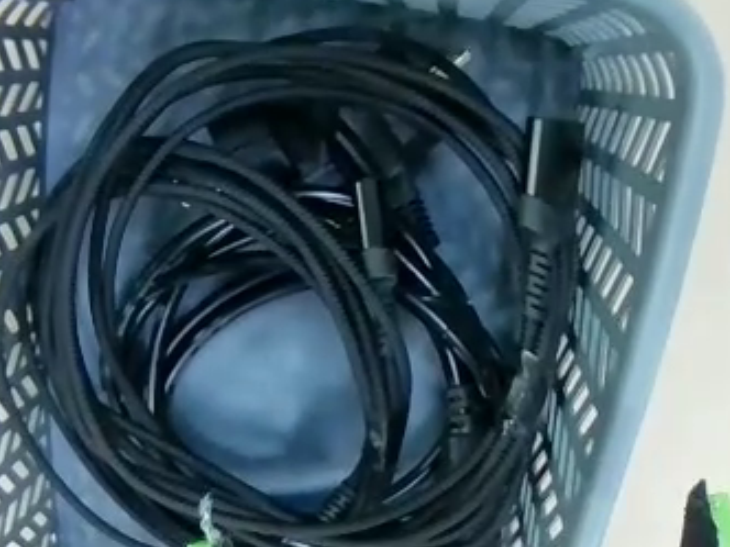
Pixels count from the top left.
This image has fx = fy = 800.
- What's the z-distance of the spot at pixel (192,229) from the camera?
- 289 millimeters
- farther from camera: the spot at pixel (194,392) than the spot at pixel (414,128)?
- yep
- What's the depth to the spot at pixel (236,183)?
- 251 millimeters
- What depth does the camera see the spot at pixel (286,227) at?
- 247 millimeters
- Can you estimate how far the spot at pixel (194,392) is from the spot at pixel (67,240)?
- 87 millimeters
- Estimate how far from the lens the spot at pixel (328,277) is.
- 246 millimeters
- Is the spot at pixel (67,240) in excess of 100 millimeters from the lens?
- yep
